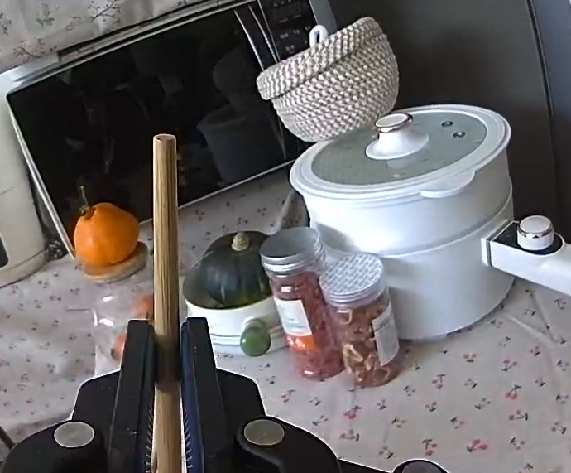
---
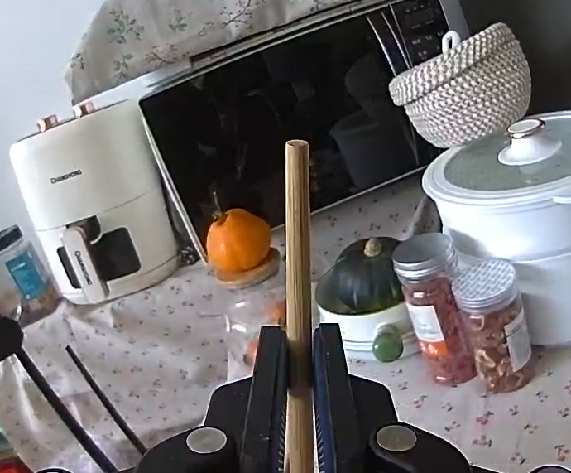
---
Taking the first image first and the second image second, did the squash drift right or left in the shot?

Right

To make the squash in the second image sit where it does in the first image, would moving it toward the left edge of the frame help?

Yes

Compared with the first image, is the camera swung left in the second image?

Yes

